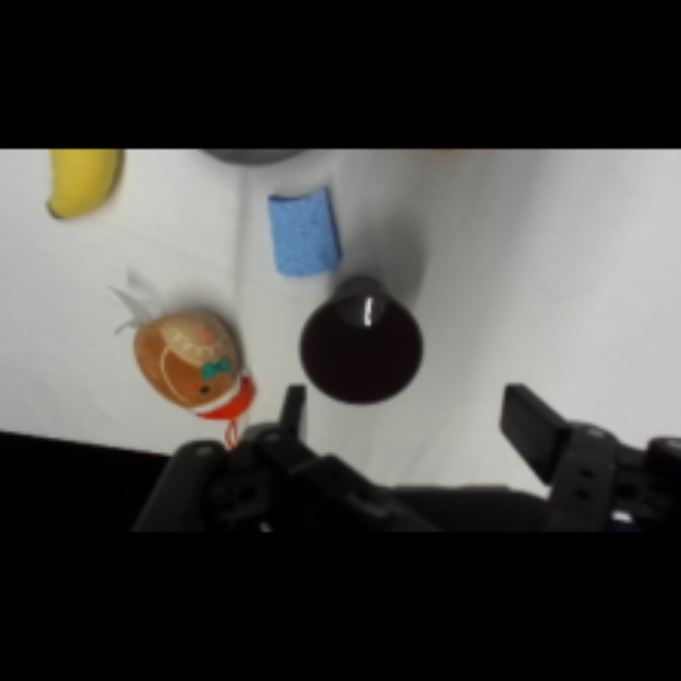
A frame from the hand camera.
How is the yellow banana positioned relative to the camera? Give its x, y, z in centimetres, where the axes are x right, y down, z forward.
(-23.4, -15.2, 33.3)
